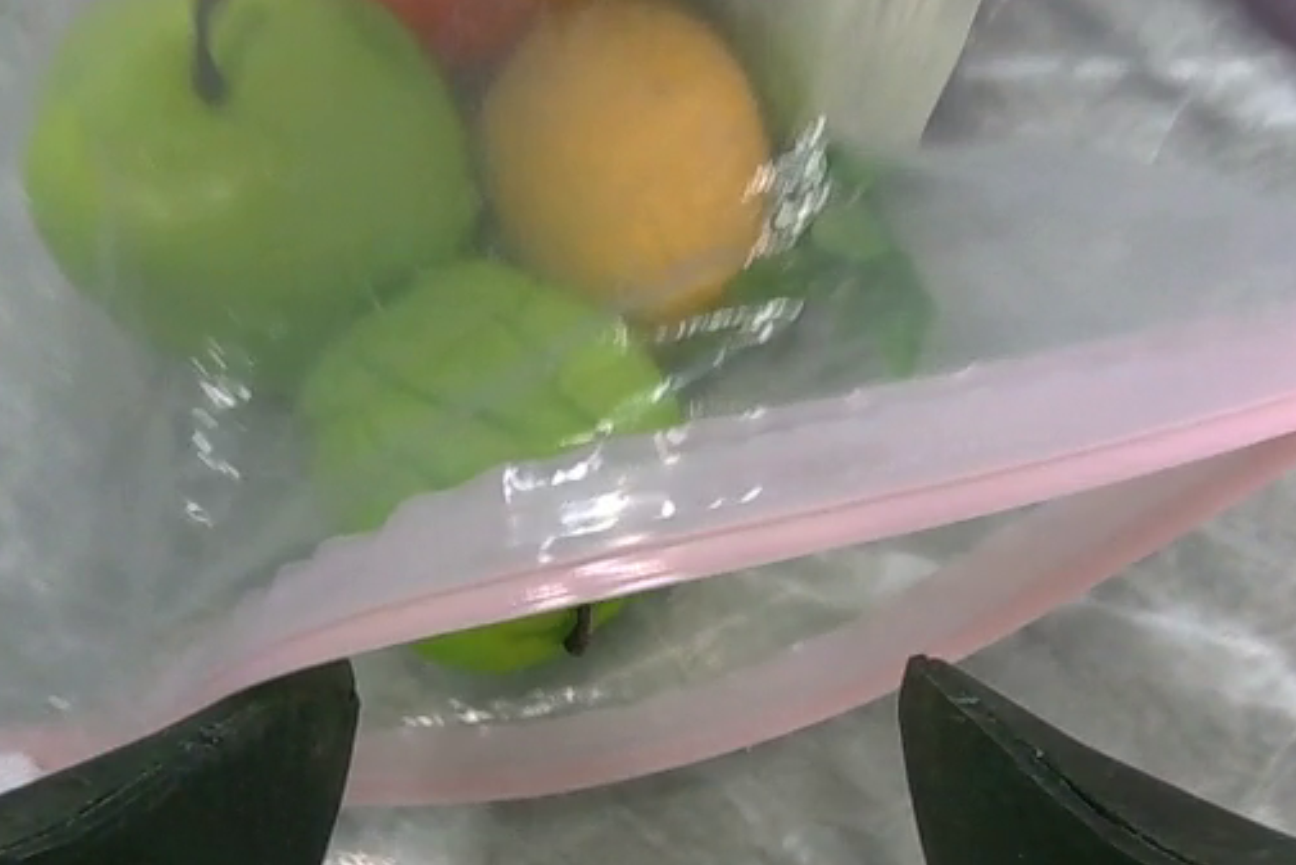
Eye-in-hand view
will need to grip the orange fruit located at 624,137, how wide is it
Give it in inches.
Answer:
about 2.1in
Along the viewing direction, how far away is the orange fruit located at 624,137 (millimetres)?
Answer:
about 182mm
